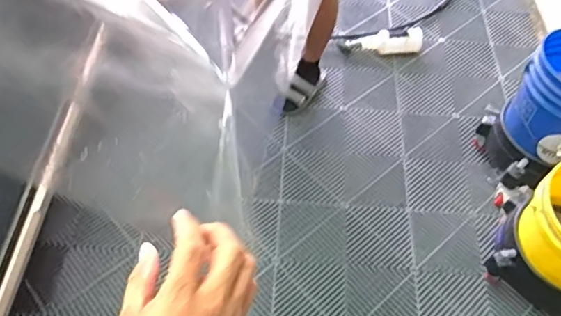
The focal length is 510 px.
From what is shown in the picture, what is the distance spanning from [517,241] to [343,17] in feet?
3.60

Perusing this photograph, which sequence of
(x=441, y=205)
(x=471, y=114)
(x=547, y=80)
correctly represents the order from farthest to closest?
1. (x=471, y=114)
2. (x=441, y=205)
3. (x=547, y=80)

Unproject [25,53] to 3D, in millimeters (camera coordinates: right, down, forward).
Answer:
(-414, -169, 821)

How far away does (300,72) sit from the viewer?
64.73 inches

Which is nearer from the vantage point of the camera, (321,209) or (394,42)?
(321,209)

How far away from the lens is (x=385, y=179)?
1530 mm

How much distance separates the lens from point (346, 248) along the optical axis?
1409 mm

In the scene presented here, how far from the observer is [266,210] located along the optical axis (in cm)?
147.0

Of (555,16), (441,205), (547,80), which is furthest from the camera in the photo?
(555,16)

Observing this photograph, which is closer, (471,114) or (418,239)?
(418,239)

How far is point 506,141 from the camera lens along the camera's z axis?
4.925 ft

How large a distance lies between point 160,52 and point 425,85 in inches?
61.21

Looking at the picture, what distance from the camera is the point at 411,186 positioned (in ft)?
5.07

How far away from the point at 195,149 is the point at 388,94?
4.720ft

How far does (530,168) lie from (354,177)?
0.49 meters

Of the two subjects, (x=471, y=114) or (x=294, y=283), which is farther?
(x=471, y=114)

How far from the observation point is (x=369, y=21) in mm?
1961

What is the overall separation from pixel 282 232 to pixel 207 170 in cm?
104.7

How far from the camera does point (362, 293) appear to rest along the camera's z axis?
1344mm

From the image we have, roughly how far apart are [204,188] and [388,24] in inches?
67.28

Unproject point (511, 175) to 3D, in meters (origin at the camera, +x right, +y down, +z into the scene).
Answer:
(0.656, 0.048, 1.438)

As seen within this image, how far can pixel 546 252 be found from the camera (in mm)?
1188

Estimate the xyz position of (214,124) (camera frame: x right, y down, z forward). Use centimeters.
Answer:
(-5.2, -2.6, 39.6)
